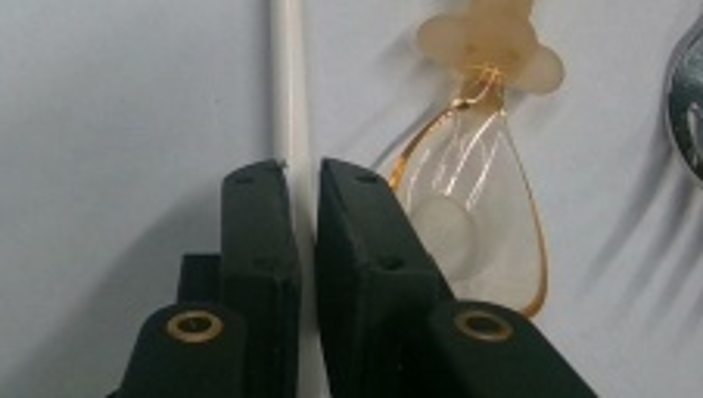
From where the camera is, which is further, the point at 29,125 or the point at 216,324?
the point at 29,125

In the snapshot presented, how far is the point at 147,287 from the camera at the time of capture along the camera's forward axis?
10.6 centimetres

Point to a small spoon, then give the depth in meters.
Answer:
(486, 113), 0.129 meters

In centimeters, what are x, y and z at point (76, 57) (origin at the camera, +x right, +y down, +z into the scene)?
(-5.1, -2.6, 11.7)

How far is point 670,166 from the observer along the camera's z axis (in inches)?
5.47

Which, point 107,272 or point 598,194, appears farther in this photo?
point 598,194

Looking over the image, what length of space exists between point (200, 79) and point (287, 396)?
6.6cm

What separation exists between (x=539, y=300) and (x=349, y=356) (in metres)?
0.052

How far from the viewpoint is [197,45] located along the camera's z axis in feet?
0.407

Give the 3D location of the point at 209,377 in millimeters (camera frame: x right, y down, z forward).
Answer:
(-13, 17, 62)

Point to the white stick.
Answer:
(287, 1)

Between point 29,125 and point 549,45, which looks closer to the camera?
point 29,125

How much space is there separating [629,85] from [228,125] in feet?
0.266

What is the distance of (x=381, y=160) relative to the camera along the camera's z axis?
0.405 ft

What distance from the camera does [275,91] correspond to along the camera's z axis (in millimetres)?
124

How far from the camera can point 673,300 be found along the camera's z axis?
0.420 feet

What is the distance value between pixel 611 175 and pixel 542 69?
2.4 centimetres

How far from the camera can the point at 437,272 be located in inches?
3.11

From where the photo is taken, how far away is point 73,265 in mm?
104
